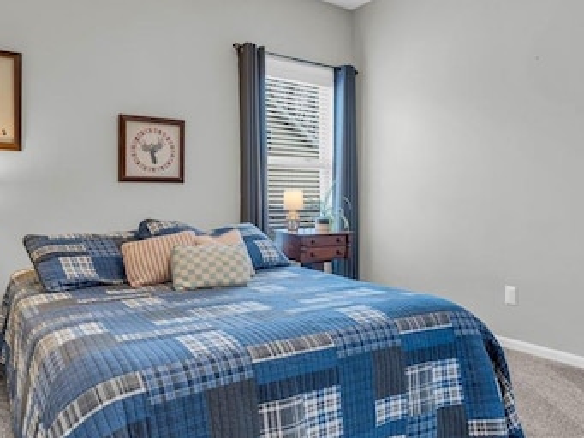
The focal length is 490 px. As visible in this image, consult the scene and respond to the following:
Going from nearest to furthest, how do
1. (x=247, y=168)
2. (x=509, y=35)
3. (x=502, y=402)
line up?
(x=502, y=402) < (x=509, y=35) < (x=247, y=168)

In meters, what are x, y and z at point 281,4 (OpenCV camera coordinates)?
(-0.08, -1.86, 4.18)

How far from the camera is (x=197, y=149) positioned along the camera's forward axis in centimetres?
381

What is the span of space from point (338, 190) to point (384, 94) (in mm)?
962

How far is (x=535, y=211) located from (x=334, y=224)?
5.57 ft

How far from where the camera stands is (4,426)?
2.27 metres

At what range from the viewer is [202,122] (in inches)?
150

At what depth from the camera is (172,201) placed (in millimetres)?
3721

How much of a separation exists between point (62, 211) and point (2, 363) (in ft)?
3.31

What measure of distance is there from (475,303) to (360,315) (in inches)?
84.3

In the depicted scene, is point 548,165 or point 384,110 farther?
point 384,110

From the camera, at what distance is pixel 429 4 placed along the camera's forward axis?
12.8 feet

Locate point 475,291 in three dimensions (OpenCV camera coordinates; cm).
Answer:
(138, 54, 363)

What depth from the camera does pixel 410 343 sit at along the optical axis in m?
1.83

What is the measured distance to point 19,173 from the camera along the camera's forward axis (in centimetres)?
313

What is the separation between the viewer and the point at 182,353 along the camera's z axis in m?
1.47

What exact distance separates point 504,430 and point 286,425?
0.93 meters

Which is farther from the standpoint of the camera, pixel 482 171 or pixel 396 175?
pixel 396 175

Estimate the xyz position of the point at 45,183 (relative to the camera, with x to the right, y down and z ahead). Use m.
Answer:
(-1.57, -0.23, 3.22)

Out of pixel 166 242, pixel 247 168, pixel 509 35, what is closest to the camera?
pixel 166 242

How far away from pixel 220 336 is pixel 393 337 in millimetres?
627

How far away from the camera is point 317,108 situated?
180 inches

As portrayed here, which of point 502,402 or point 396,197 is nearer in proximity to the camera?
point 502,402
